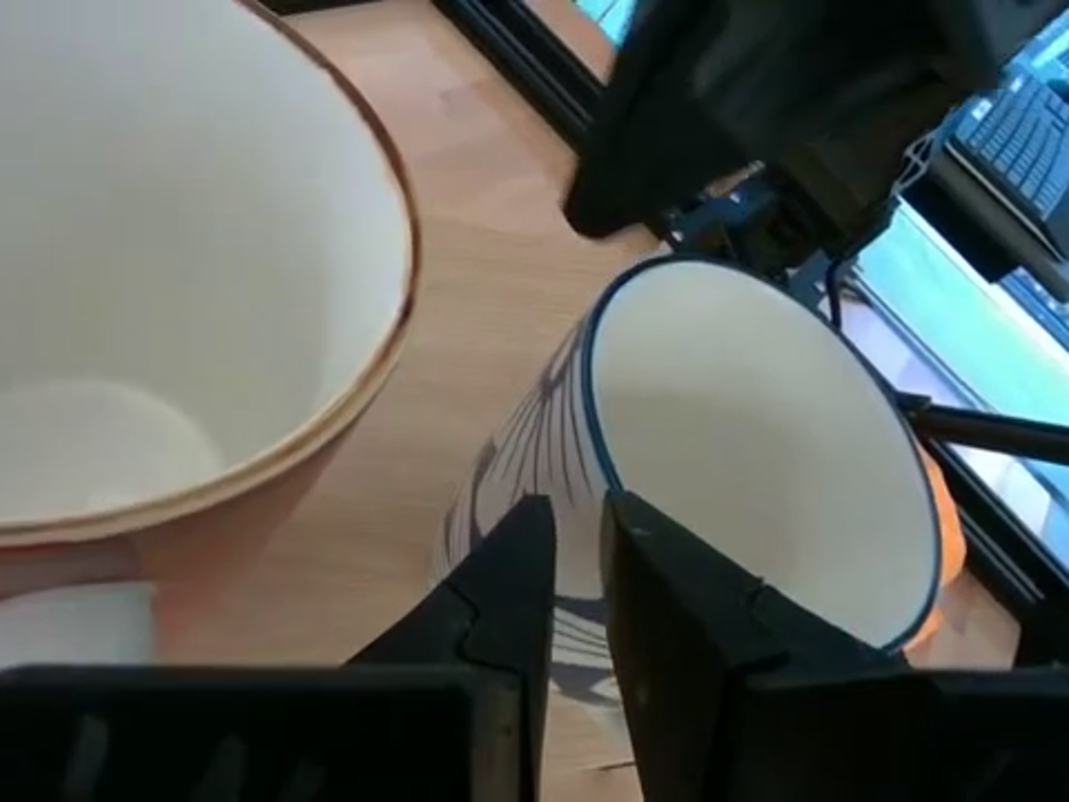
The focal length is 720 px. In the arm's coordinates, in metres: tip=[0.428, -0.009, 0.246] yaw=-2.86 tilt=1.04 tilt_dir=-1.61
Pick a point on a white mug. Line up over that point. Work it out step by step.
White mug: at (767, 448)
Where the gripper would land: (246, 764)
Offset right in the picture ≈ 0.061 m
Offset up in the picture ≈ 0.039 m
Picture right, in the arm's axes = (cos(yaw), sin(yaw)) = (cos(-2.86), sin(-2.86)) = (-0.961, -0.278)
Picture up, in the arm's axes = (-sin(yaw), cos(yaw)) = (0.278, -0.961)
Move = offset right × picture right + offset up × picture up = 0.061 × (-0.961, -0.278) + 0.039 × (0.278, -0.961) = (-0.048, -0.054) m
Target = tip + move = (0.428, -0.009) + (-0.048, -0.054) = (0.380, -0.063) m
Length of the move = √((-0.048)² + (-0.054)²) = 0.072 m
Already lined up (within 0.02 m)? 0.072 ≥ 0.02, so no
